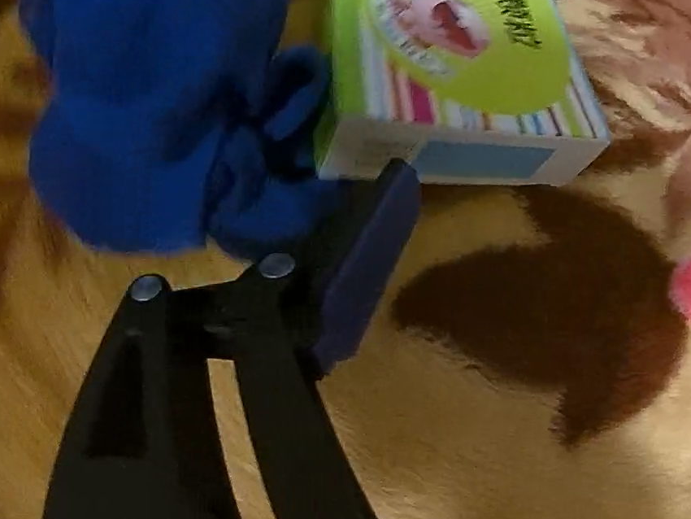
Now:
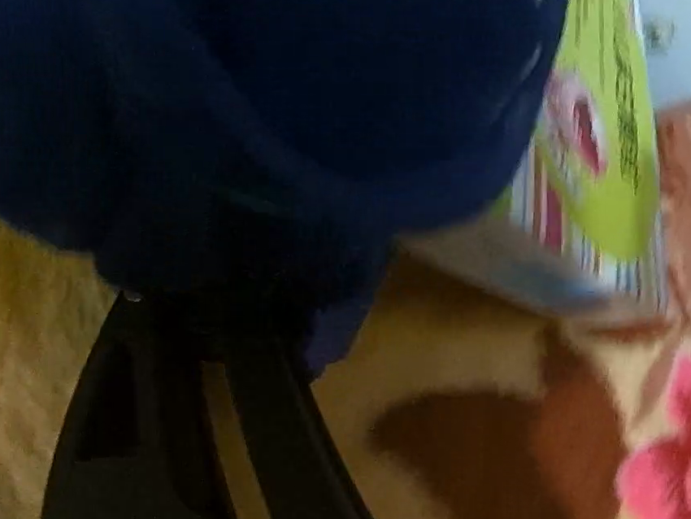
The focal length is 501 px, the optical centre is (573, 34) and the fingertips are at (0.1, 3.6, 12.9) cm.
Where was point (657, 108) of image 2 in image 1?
out of view
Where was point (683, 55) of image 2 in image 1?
out of view
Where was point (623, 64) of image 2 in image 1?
out of view
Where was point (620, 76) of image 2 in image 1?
out of view
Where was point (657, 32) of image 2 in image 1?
out of view
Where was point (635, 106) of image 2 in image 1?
out of view
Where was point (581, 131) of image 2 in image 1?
[446, 26]
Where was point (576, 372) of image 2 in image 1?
[575, 211]
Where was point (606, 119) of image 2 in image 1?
[480, 6]
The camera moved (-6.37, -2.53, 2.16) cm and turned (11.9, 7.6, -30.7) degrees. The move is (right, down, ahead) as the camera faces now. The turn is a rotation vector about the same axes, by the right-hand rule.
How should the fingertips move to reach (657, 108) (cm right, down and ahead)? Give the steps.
Match in image 1: out of view, so can't triangulate
Depth by eye ≈ 19.6 cm
Right of the camera = (x - centre x) × depth / focal length = (657 - 573) × 19.6 / 501 = 3.3 cm
Down from the camera = (y - centre y) × depth / focal length = (108 - 34) × 19.6 / 501 = 2.9 cm
Offset = (right, down, depth) - fingertips = (3.3, 2.9, 19.6) - (0.1, 3.6, 12.9) = (3.2, -0.7, 6.7) cm
Between the fingers? no
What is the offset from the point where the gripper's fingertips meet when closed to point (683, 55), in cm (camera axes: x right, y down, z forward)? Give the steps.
Match in image 1: out of view, so can't triangulate
Depth by eye ≈ 19.4 cm
Right of the camera = (x - centre x) × depth / focal length = (683 - 573) × 19.4 / 501 = 4.3 cm
Down from the camera = (y - centre y) × depth / focal length = (55 - 34) × 19.4 / 501 = 0.8 cm
Offset = (right, down, depth) - fingertips = (4.3, 0.8, 19.4) - (0.1, 3.6, 12.9) = (4.2, -2.8, 6.5) cm
Between the fingers? no
